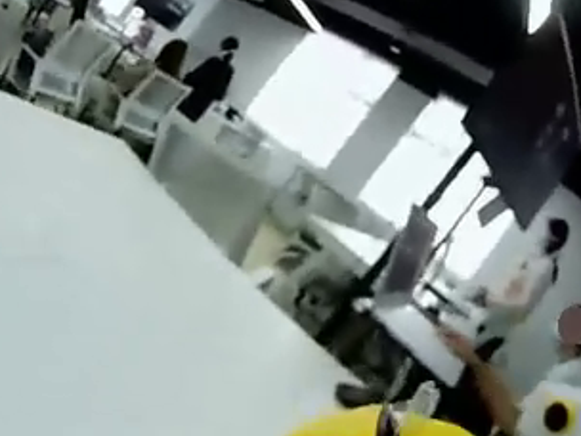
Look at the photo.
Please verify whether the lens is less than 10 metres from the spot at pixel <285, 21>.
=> Yes.
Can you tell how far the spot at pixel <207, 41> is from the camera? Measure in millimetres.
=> 5433 millimetres.
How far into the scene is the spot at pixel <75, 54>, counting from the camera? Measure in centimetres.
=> 210 centimetres.
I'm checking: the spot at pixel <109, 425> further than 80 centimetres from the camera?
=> No.
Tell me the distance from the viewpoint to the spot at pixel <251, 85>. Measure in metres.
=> 5.06 metres.
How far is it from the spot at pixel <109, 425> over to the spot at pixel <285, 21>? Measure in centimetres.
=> 551 centimetres.
